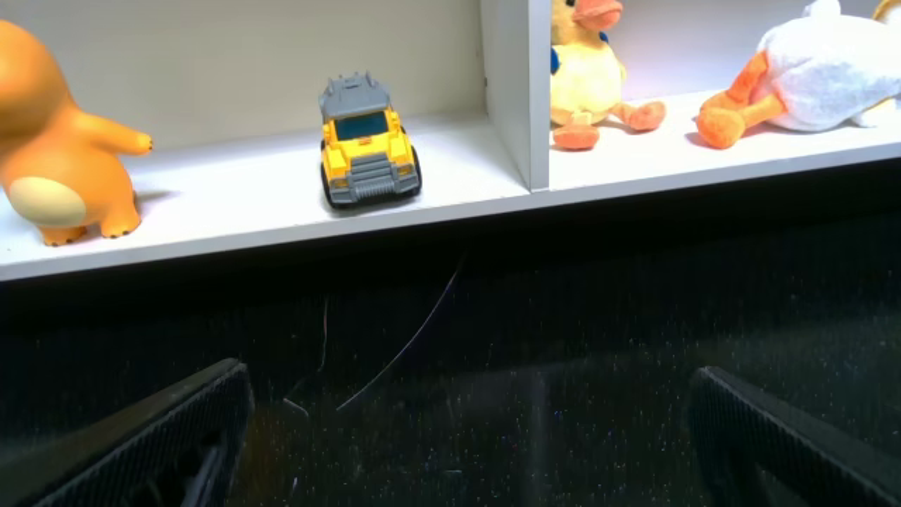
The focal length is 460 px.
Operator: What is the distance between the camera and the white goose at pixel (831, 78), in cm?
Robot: 29.2 cm.
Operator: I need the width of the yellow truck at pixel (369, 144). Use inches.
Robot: 2.2 in.
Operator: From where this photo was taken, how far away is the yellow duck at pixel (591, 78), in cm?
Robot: 34.1 cm.
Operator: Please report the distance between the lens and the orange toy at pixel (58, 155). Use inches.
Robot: 10.8 in.
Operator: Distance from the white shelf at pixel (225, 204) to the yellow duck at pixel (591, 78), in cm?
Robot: 28.6 cm.
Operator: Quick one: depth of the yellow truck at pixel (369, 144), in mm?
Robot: 289 mm.
